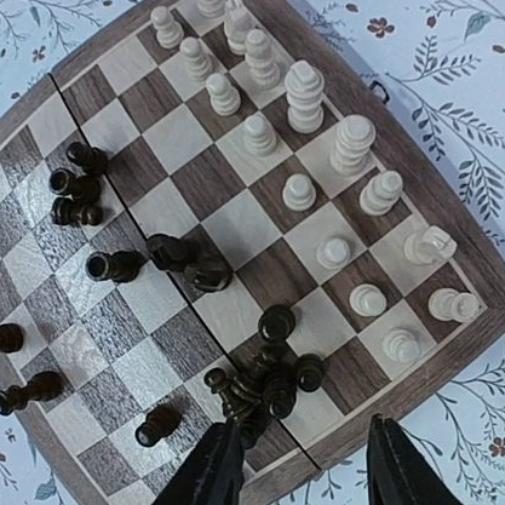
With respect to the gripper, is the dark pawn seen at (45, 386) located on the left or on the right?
left
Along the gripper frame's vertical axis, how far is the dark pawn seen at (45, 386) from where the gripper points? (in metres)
down 0.072
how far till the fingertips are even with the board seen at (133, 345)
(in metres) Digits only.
0.092
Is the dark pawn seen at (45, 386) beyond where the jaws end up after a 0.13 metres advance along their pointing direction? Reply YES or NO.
NO
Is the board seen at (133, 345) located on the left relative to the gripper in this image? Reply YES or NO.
YES
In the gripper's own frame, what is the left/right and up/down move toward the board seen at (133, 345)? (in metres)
left 0.086, then down 0.054
